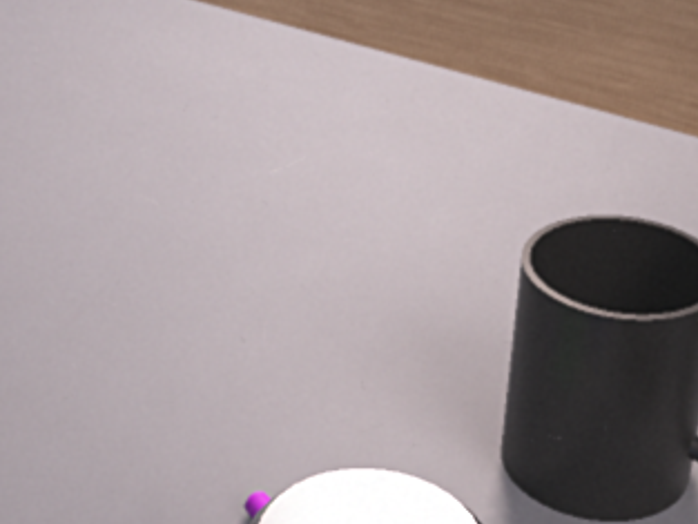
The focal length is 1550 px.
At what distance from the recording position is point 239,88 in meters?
0.974

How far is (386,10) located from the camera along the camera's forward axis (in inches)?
115.04

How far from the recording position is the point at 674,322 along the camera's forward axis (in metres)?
0.588

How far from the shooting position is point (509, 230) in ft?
2.728

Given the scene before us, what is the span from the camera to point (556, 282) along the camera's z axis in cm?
65.7
